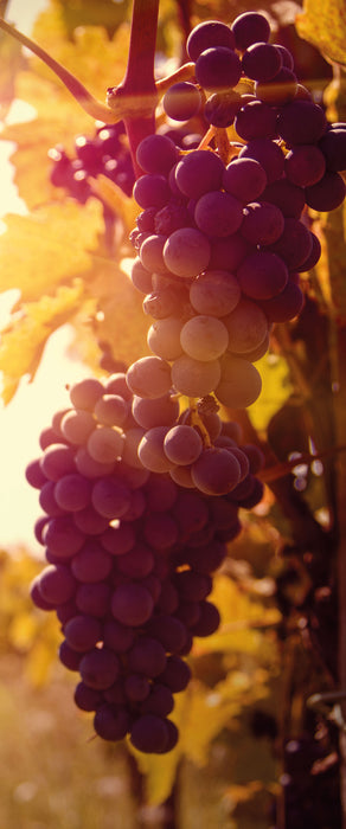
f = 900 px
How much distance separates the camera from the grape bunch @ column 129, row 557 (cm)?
30.0 centimetres
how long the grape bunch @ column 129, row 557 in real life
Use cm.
12.7 centimetres
